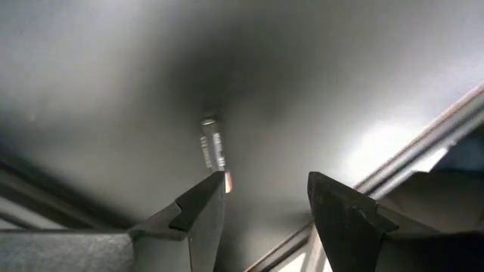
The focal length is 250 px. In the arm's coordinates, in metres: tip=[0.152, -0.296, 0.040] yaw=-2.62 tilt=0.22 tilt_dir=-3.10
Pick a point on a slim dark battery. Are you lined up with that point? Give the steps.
Slim dark battery: at (213, 152)
Going straight down, the gripper lands at: (245, 135)
Error right in the image: about -0.021 m
Error up in the image: about -0.010 m
Image right, in the arm's axes = (cos(yaw), sin(yaw)) = (cos(-2.62), sin(-2.62)) = (-0.867, -0.498)
Image up, in the arm's axes = (-sin(yaw), cos(yaw)) = (0.498, -0.867)
Move = error right * image right + error up * image up = -0.021 * (-0.867, -0.498) + (-0.010) * (0.498, -0.867) = (0.013, 0.019) m
New position = tip + move = (0.152, -0.296) + (0.013, 0.019) = (0.165, -0.277) m
Length of the move = sqrt(0.013^2 + 0.019^2) = 0.023 m
Lined up (within 0.02 m)? 0.023 >= 0.02, so no
